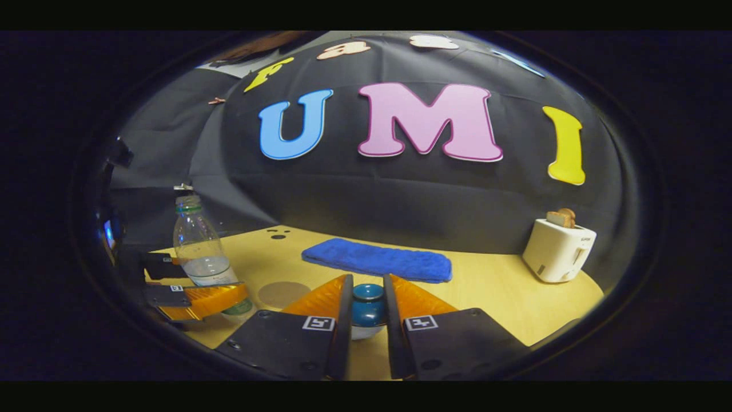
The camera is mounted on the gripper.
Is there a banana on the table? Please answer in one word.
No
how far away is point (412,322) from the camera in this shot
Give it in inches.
~2.6 inches
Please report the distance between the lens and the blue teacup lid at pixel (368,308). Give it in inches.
~4.3 inches
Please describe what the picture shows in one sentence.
A fisheye view shows a gripper with orange and black fingers around a blue-green object on a light wooden table, with a bottle, a blue cloth and a white toaster nearby, and large colourful letters on a black backdrop behind.
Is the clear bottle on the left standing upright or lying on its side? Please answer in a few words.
Standing upright
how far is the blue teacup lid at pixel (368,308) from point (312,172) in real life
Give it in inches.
~20.3 inches
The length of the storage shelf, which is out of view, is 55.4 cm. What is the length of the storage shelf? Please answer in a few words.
55.4 cm
